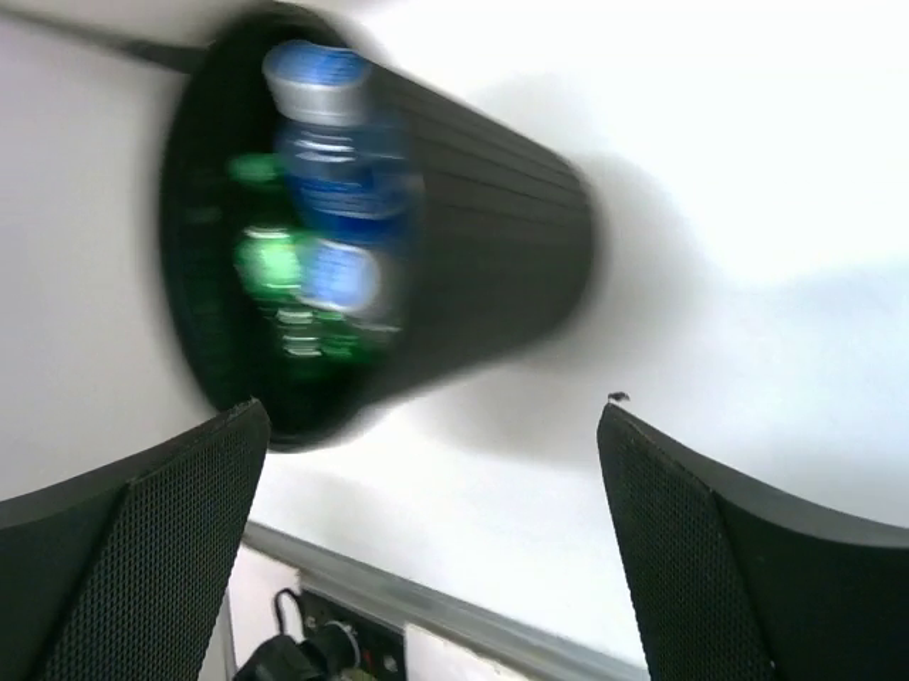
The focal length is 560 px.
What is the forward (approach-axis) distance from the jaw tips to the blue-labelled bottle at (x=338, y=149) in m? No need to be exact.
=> 0.16 m
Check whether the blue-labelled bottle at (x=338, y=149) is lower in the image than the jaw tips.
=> no
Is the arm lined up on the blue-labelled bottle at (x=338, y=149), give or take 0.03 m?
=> no
